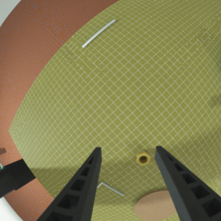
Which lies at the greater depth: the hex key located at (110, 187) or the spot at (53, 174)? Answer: the spot at (53, 174)
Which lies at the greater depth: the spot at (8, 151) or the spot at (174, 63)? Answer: the spot at (8, 151)
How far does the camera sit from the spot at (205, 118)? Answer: 0.137 m
